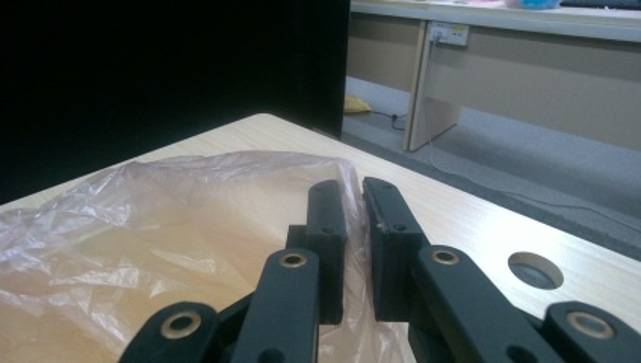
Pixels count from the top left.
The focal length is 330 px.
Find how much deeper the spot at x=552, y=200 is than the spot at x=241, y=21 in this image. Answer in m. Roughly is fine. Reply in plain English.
Approximately 0.4 metres.
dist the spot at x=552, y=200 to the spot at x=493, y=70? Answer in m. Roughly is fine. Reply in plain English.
Straight line: 0.7 metres.
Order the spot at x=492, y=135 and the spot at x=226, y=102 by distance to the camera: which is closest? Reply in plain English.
The spot at x=226, y=102 is closest.
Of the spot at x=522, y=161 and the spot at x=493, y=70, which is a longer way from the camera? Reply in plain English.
It would be the spot at x=522, y=161.
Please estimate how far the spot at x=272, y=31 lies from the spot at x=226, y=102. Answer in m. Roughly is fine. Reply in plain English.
It's about 0.3 metres.
